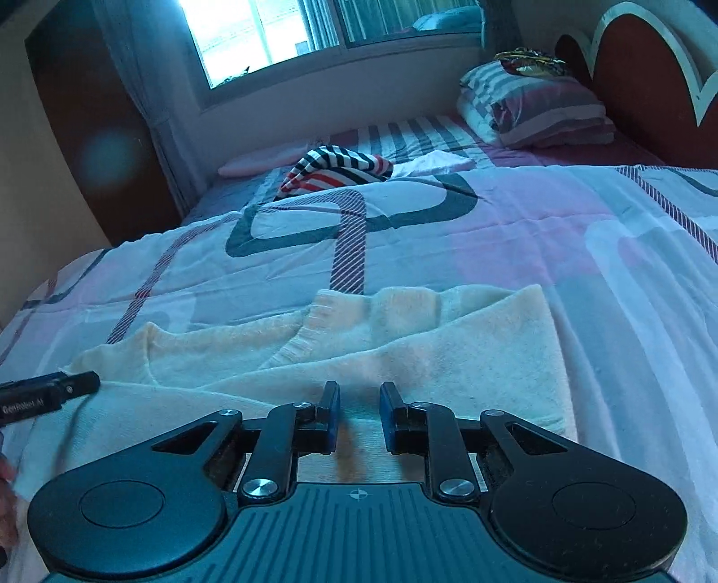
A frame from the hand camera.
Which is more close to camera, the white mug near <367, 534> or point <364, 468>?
Not in the image
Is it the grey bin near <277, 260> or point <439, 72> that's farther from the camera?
No grey bin in view
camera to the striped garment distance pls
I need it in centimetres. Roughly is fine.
74 cm
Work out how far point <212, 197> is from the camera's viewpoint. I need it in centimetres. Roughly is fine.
136 cm
